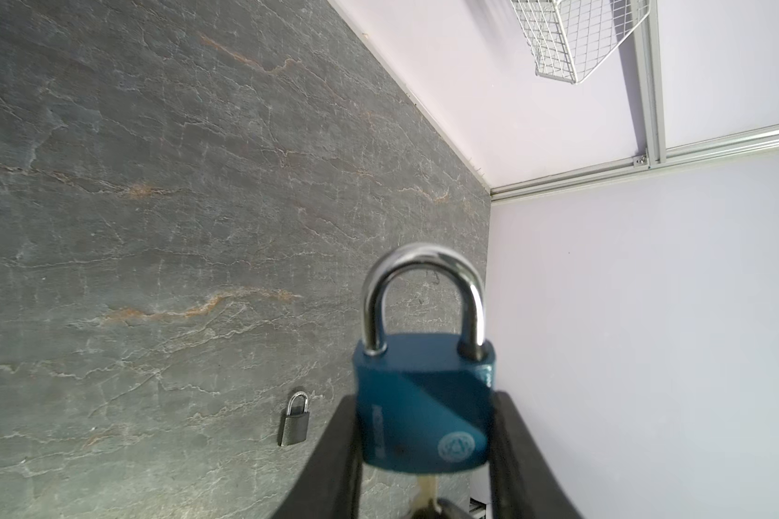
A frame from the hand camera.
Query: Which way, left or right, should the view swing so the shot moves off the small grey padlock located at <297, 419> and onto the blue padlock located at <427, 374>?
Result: Right
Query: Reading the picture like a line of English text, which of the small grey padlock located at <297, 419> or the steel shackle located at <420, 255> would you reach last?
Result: The steel shackle
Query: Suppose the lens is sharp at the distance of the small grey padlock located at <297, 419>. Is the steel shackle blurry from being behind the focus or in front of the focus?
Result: In front of the focus
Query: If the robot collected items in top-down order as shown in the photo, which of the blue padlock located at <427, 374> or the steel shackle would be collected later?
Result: The blue padlock
